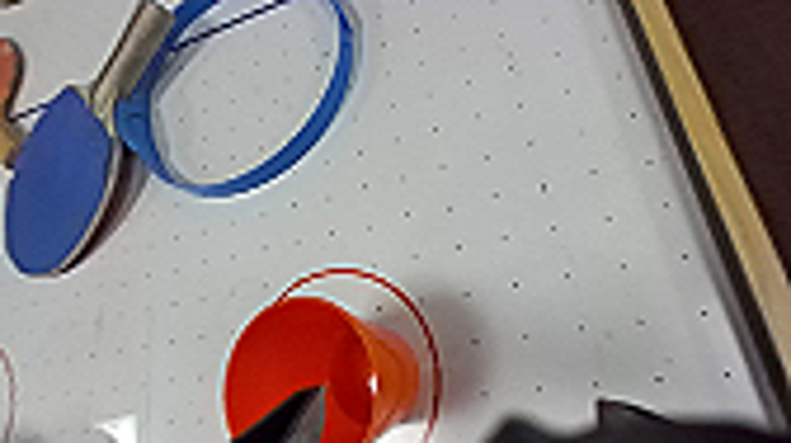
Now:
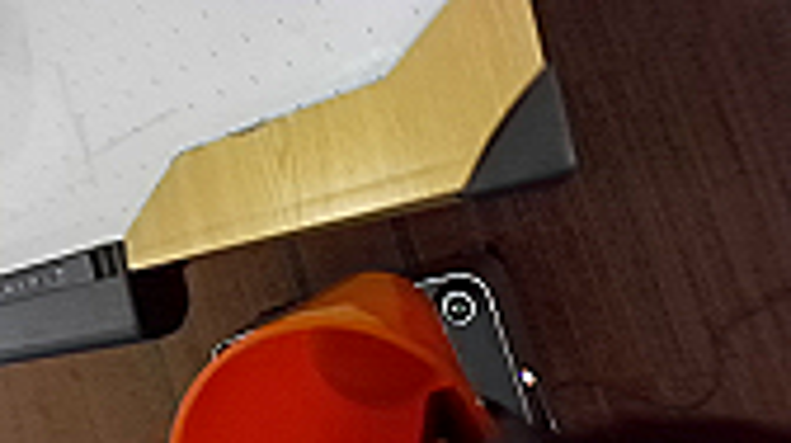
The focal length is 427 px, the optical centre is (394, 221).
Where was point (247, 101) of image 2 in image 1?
out of view
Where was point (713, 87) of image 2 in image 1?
out of view
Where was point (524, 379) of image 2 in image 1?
out of view
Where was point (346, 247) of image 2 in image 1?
out of view
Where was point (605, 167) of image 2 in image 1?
out of view
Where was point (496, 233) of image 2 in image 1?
out of view
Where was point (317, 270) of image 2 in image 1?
out of view
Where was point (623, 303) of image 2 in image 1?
out of view
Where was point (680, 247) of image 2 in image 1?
out of view
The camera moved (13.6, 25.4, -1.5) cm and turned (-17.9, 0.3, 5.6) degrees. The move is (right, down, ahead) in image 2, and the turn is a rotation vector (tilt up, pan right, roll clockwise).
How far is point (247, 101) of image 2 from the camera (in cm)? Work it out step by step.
Match in image 1: out of view, so can't triangulate
Depth by eye ≈ 25.7 cm
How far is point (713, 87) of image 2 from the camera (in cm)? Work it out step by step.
Match in image 1: out of view, so can't triangulate
Depth by eye ≈ 77.7 cm
